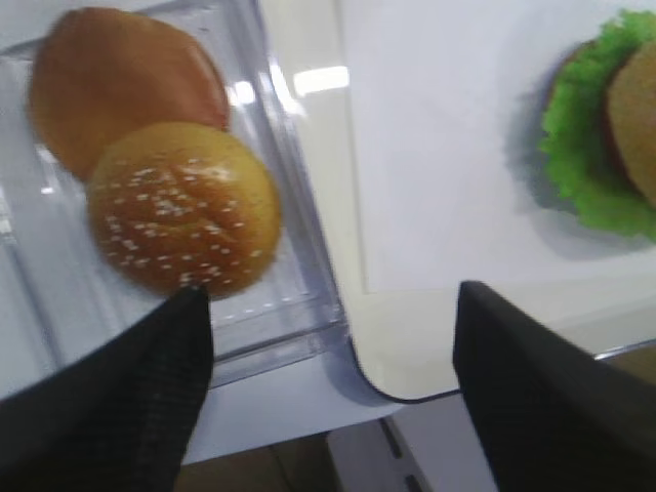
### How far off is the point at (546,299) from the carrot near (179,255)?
I can't spot any carrot.

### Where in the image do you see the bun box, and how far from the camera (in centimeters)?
(293,297), 28.1 cm

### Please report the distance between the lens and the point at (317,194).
about 27.8 cm

